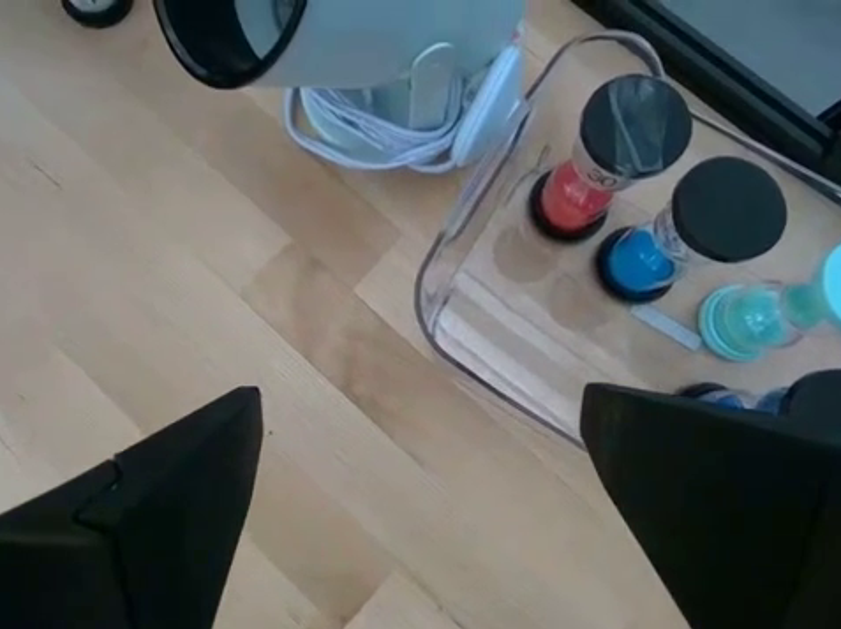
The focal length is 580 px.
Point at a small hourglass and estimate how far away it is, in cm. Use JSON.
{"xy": [720, 226], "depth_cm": 24.1}
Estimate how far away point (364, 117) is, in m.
0.314
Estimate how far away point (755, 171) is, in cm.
24.5
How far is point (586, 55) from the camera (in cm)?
36.9
